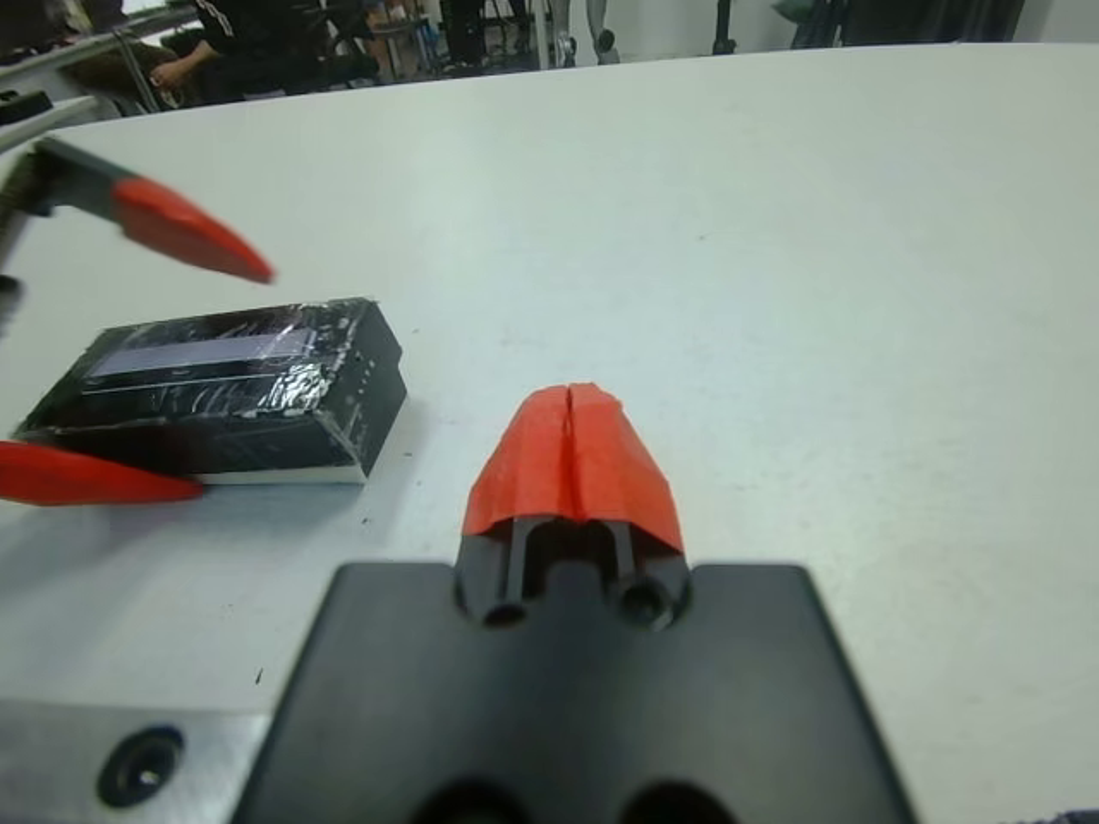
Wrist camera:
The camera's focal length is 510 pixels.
Judging by the image, how wide do you think the box at (x=242, y=472) is (centimeters)?
5.4 cm.
Range to the box at (x=242, y=472) (centimeters)?
14.9 cm.
